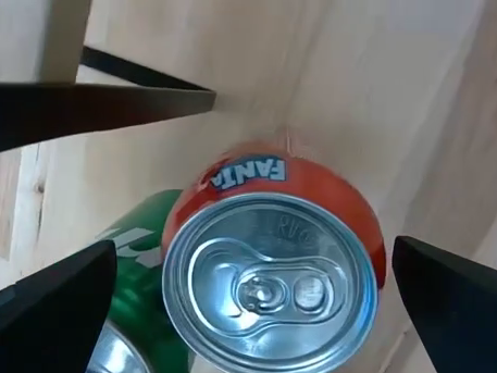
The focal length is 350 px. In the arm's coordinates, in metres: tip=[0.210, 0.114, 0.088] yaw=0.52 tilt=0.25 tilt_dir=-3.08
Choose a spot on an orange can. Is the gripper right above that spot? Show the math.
Orange can: pixel (272, 274)
Going straight down, the gripper lands at: (250, 257)
Gap right in the picture ≈ 0.009 m
Gap up in the picture ≈ 0.006 m (measured in the arm's xy plane; from this camera angle, the point appears below the landing spot)
Picture right, in the arm's axes = (cos(yaw), sin(yaw)) = (cos(0.52), sin(0.52)) = (0.868, 0.497)
Picture up, in the arm's axes = (-sin(yaw), cos(yaw)) = (-0.497, 0.868)
Move = gap right × picture right + gap up × picture up = 0.009 × (0.868, 0.497) + 0.006 × (-0.497, 0.868) = (0.005, 0.010) m
New position = tip + move = (0.210, 0.114) + (0.005, 0.010) = (0.215, 0.124) m
Length of the move = √(0.005² + 0.010²) = 0.011 m
Lined up (within 0.02 m)? 0.011 < 0.02, so yes
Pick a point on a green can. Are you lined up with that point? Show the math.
Green can: pixel (134, 283)
Going straight down, the gripper lands at: (250, 257)
Gap right in the picture ≈ -0.033 m
Gap up in the picture ≈ -0.006 m
Picture right, in the arm's axes = (cos(yaw), sin(yaw)) = (cos(0.52), sin(0.52)) = (0.868, 0.497)
Picture up, in the arm's axes = (-sin(yaw), cos(yaw)) = (-0.497, 0.868)
Move = gap right × picture right + gap up × picture up = -0.033 × (0.868, 0.497) + (-0.006) × (-0.497, 0.868) = (-0.026, -0.022) m
New position = tip + move = (0.210, 0.114) + (-0.026, -0.022) = (0.184, 0.092) m
Length of the move = √((-0.026)² + (-0.022)²) = 0.034 m
Lined up (within 0.02 m)? 0.034 ≥ 0.02, so no
